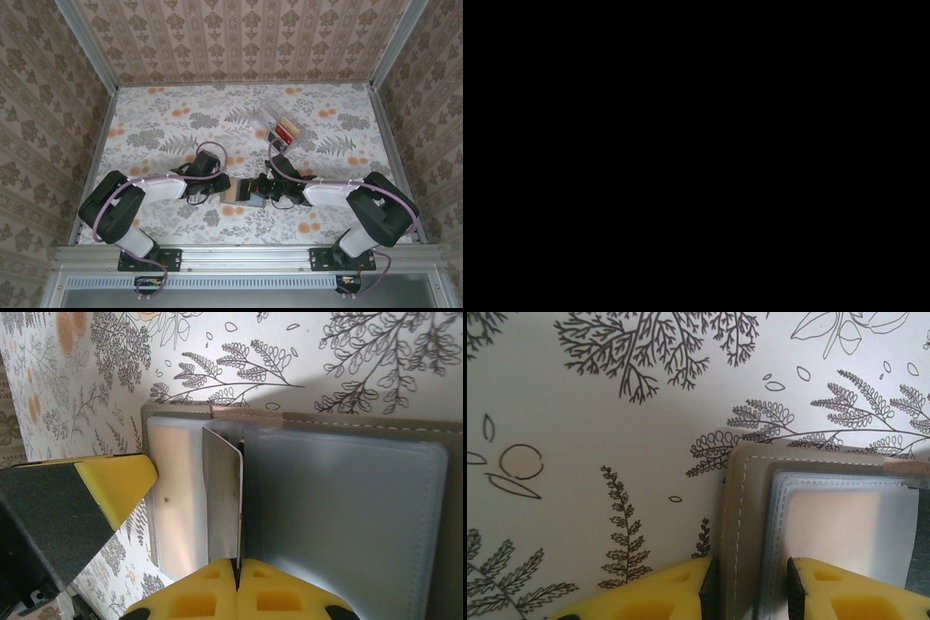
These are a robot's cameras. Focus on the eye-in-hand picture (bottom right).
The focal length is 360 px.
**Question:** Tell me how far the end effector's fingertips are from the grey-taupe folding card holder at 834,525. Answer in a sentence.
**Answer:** Distance from the claw tips to the grey-taupe folding card holder at 834,525 is estimated at 28 millimetres.

